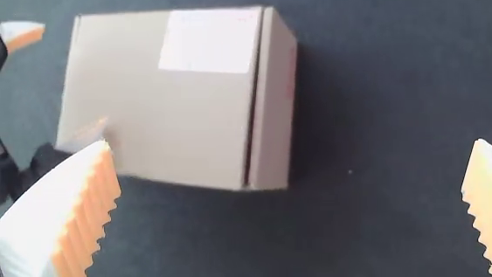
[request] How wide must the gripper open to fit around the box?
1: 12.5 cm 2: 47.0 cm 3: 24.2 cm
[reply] 1
